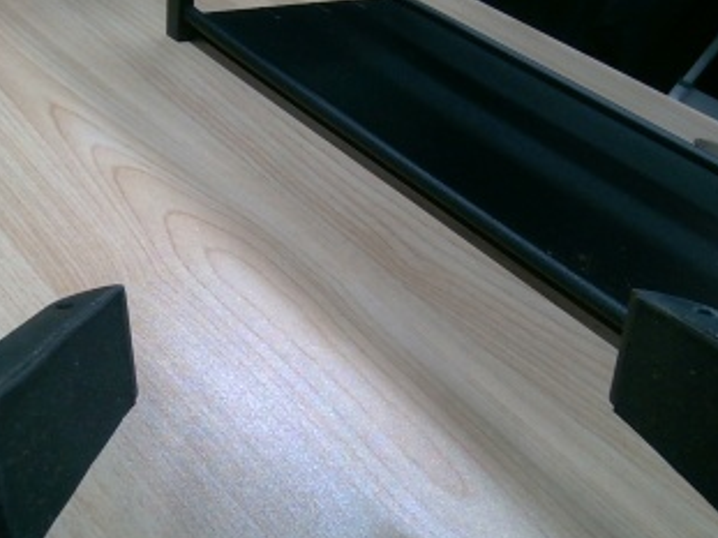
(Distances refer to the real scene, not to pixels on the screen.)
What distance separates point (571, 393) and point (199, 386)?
16.9 cm

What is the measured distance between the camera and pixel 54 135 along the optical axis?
26.9cm

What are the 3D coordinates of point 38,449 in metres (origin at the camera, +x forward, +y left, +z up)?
(0.063, 0.042, -0.024)

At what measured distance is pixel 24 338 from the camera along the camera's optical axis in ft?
0.224

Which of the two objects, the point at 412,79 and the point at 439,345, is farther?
the point at 412,79

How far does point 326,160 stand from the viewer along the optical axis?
323 mm

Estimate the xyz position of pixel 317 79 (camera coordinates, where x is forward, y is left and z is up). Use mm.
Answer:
(365, 31, 138)

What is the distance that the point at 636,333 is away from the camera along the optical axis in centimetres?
9.2

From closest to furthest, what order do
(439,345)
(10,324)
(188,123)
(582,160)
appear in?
(10,324) < (439,345) < (188,123) < (582,160)

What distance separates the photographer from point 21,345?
2.60 inches

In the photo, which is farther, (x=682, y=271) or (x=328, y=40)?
(x=328, y=40)

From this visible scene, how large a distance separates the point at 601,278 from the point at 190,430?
0.231 meters

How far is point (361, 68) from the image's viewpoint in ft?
1.318

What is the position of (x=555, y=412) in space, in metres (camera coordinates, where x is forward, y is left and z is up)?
(0.232, -0.088, -0.065)

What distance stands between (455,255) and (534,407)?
96mm

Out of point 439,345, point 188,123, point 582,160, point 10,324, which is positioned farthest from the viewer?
point 582,160

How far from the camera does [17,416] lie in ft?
0.193

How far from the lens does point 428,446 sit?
0.201 meters

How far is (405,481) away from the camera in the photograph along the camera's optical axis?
188 mm

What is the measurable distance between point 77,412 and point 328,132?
0.979ft

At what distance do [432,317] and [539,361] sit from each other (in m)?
0.056

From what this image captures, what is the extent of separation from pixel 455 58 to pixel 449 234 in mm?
258

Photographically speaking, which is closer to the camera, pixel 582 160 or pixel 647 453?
pixel 647 453
